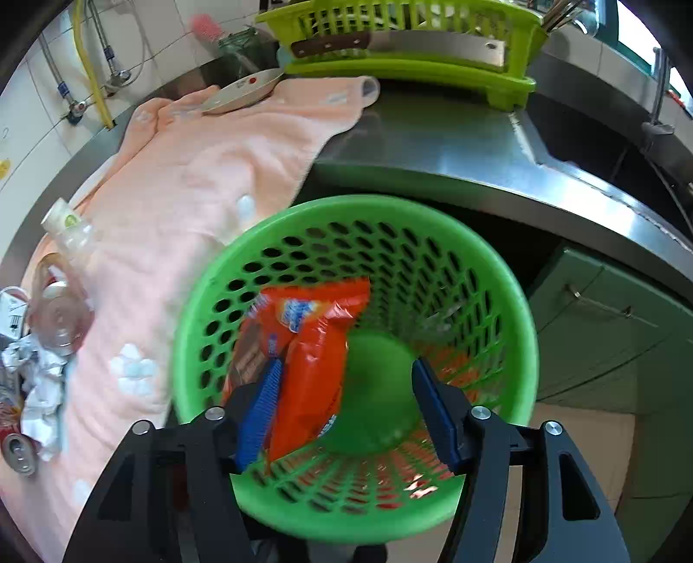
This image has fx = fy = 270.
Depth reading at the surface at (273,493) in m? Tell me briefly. That's 0.138 metres.
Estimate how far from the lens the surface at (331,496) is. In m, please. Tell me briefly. The camera is 0.157 metres from the surface at (331,496).
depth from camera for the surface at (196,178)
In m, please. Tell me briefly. 0.239 metres.
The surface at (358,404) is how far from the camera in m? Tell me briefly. Roughly 0.365 metres.
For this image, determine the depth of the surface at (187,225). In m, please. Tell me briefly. It's about 0.200 metres away.
